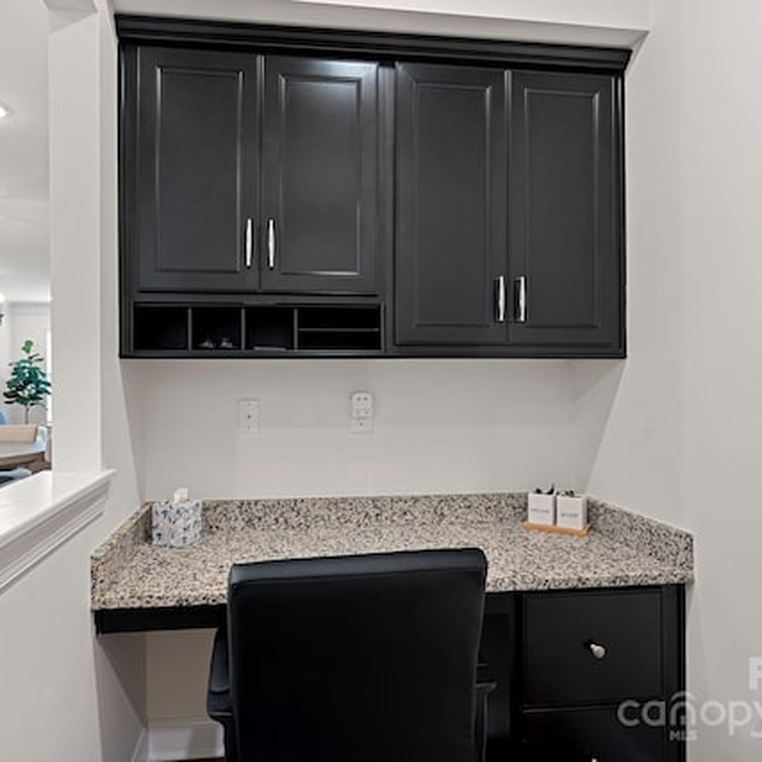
**how big is the cabinet door panel near column 448, row 204 lengthwise
I need it in meters. Return JSON.**
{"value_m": 0.80}

**how big is the dark upper cabinet near column 366, row 195 lengthwise
I need it in meters. Return JSON.**
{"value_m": 1.46}

**width of the cabinet door panel near column 448, row 204, in meters? Return JSON.**
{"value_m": 0.30}

**i need the depth for the dark upper cabinet near column 366, row 195
I need it in meters. Return JSON.**
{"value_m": 2.06}

